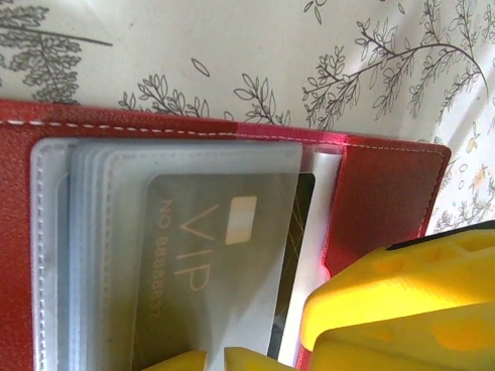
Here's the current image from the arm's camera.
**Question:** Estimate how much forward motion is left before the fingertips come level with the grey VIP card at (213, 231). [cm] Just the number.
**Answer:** 0.6

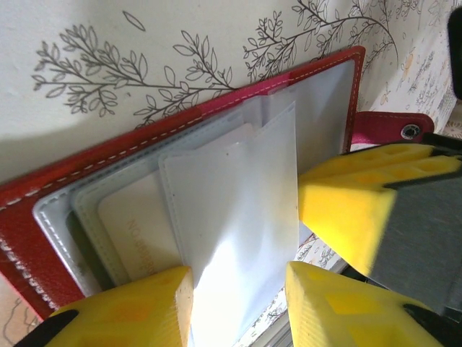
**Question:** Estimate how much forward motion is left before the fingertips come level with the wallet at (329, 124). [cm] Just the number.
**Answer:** 7.1

